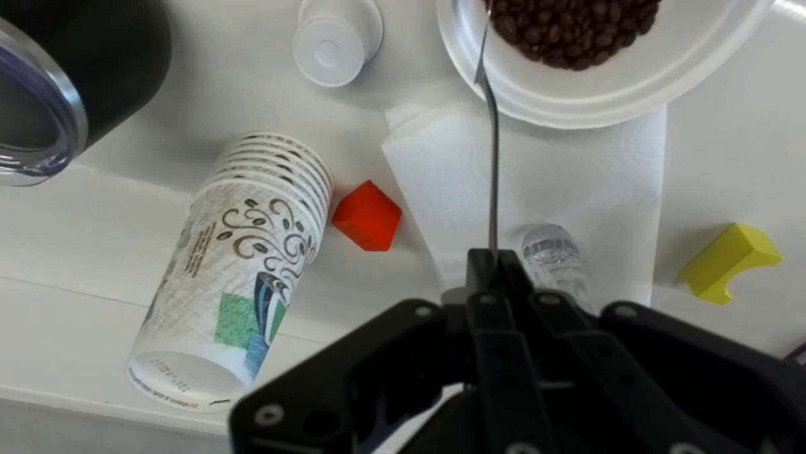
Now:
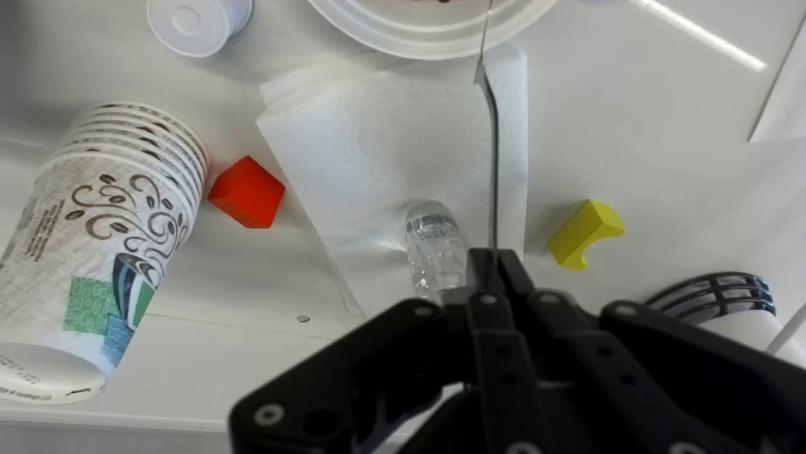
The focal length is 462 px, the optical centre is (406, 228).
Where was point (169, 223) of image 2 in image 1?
[300, 244]
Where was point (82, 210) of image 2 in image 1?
[230, 232]
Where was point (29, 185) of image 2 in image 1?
[186, 210]
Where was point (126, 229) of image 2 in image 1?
[266, 250]
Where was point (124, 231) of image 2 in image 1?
[264, 251]
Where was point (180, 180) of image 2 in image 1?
[310, 204]
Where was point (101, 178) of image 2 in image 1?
[245, 202]
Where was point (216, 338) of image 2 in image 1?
hidden
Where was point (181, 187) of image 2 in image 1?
[311, 210]
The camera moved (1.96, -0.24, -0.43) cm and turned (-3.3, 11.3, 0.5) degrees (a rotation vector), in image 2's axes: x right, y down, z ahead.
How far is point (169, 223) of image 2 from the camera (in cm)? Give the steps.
Match in image 1: (300, 244)
Lens distortion: small
Without the rotation = (300, 244) rotated by (3.3, -11.3, -0.5) degrees = (198, 219)
Disparity in x = 198 - 169 = 29 px
Pixels from centre = 198 - 406 = -208 px
Depth = (focal length × move right - pixels from centre × move ahead) / disparity = (462 × 1.96 - (-208) × (-0.43)) / 29 = (905.52 - 89.44) / 29 = 816.08 / 29 = 28.1 cm
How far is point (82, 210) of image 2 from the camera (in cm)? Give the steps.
Match in image 1: (230, 232)
Lens distortion: small
Without the rotation = (230, 232) rotated by (3.3, -11.3, -0.5) degrees = (115, 206)
Disparity in x = 115 - 82 = 33 px
Pixels from centre = 115 - 406 = -291 px
Depth = (focal length × move right - pixels from centre × move ahead) / disparity = (462 × 1.96 - (-291) × (-0.43)) / 33 = (905.52 - 125.13) / 33 = 780.39 / 33 = 23.6 cm
